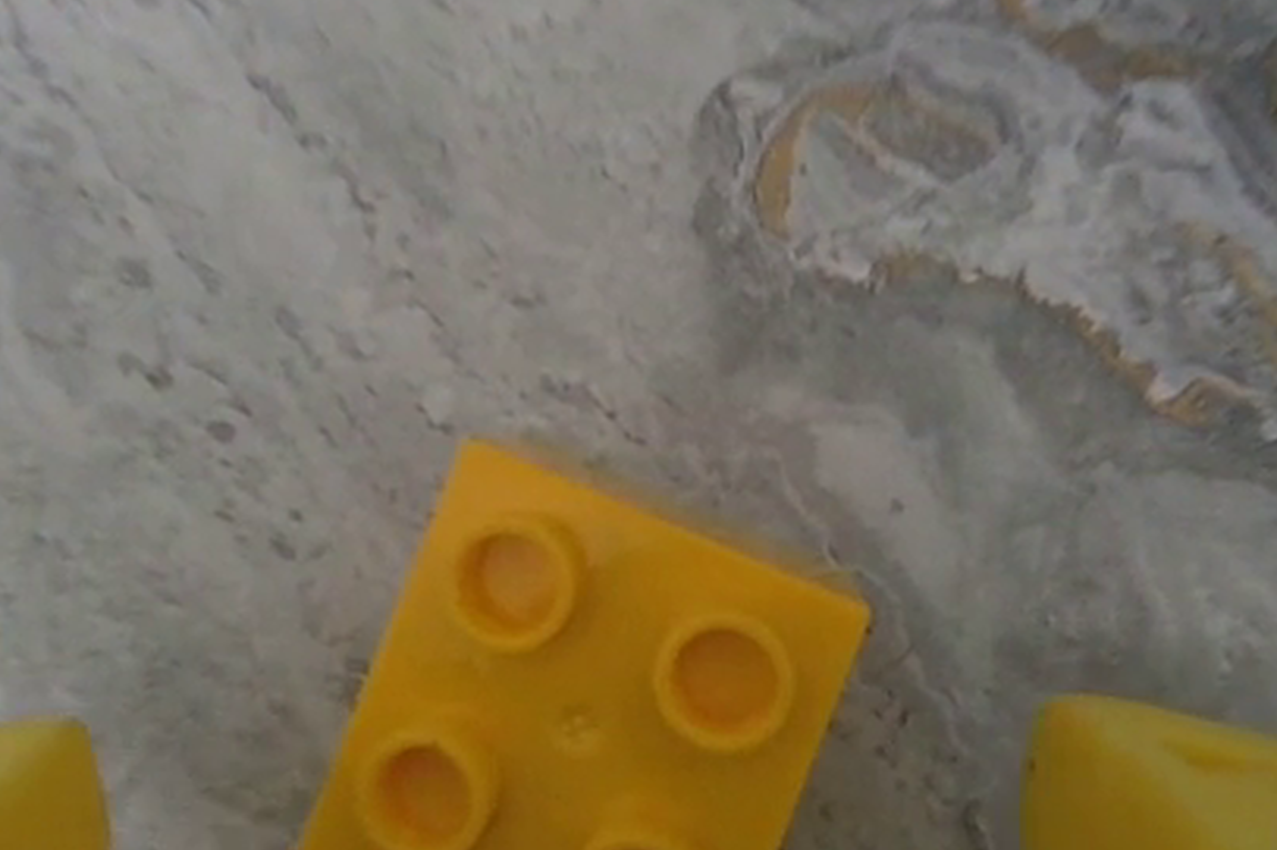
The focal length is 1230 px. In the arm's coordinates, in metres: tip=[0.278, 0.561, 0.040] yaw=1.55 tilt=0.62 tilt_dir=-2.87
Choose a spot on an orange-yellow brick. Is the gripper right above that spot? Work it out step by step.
Orange-yellow brick: pixel (575, 754)
Spot straight below the gripper: (560, 766)
Gap right in the picture: about 0.002 m
Gap up in the picture: about 0.003 m
Picture right, in the arm's axes = (cos(yaw), sin(yaw)) = (cos(1.55), sin(1.55)) = (0.021, 1.000)
Picture up, in the arm's axes = (-sin(yaw), cos(yaw)) = (-1.000, 0.021)
Move = gap right * picture right + gap up * picture up = 0.002 * (0.021, 1.000) + 0.003 * (-1.000, 0.021) = (-0.003, 0.002) m
New position = tip + move = (0.278, 0.561) + (-0.003, 0.002) = (0.275, 0.563) m
Distance to move = sqrt((-0.003)^2 + 0.002^2) = 0.004 m
Lined up (within 0.02 m)? 0.004 < 0.02, so yes
